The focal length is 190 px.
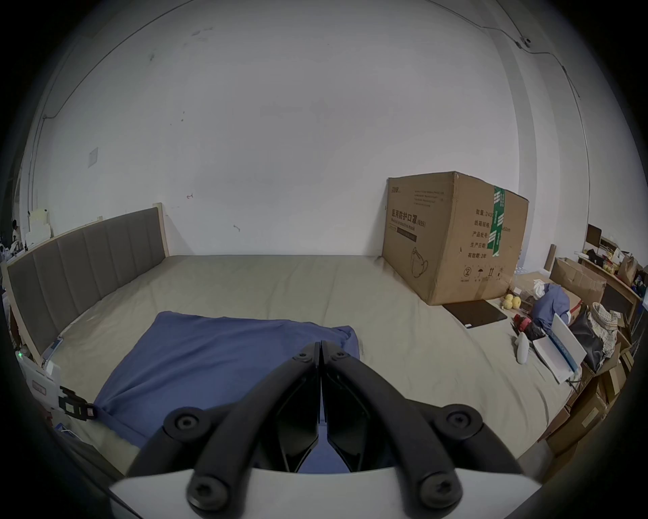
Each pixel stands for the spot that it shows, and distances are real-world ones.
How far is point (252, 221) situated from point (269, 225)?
0.108 m

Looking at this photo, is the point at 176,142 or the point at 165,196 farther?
the point at 165,196

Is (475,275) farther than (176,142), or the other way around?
(176,142)

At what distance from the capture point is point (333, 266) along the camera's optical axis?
99.5 cm

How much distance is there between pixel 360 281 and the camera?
832 mm

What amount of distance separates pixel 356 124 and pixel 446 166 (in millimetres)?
667

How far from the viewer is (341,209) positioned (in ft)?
3.624

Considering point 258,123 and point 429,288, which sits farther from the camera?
point 258,123

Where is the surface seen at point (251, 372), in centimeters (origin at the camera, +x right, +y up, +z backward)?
(-16.0, -25.0, -35.9)

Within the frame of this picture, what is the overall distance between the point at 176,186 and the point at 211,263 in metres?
0.599

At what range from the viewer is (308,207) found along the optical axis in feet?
3.567

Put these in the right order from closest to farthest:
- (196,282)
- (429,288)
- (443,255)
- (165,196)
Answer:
(443,255) → (429,288) → (196,282) → (165,196)

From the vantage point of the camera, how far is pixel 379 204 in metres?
1.109

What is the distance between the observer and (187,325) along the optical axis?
1.526 feet

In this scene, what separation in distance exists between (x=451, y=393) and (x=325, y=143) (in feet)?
3.937

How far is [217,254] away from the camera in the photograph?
1111mm

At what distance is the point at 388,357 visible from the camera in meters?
0.421

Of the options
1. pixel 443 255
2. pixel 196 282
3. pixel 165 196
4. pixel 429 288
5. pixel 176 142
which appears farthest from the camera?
pixel 165 196

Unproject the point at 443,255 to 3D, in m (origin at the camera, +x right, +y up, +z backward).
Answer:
(0.416, 0.015, -0.586)

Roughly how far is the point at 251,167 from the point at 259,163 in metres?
0.051

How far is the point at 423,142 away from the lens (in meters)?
0.973

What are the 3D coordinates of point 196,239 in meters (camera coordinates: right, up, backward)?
(-0.848, 0.134, -1.089)

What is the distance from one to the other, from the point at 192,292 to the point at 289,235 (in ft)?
2.103
